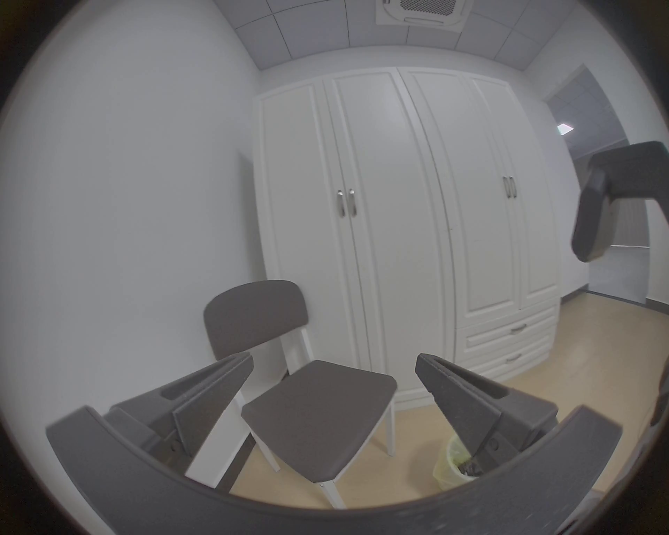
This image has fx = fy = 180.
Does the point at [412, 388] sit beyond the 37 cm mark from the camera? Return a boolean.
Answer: true
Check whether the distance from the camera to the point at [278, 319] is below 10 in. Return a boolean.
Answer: false
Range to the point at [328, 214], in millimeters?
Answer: around 712 mm
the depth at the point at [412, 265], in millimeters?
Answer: around 693 mm
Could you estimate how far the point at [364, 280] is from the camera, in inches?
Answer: around 28.4 in
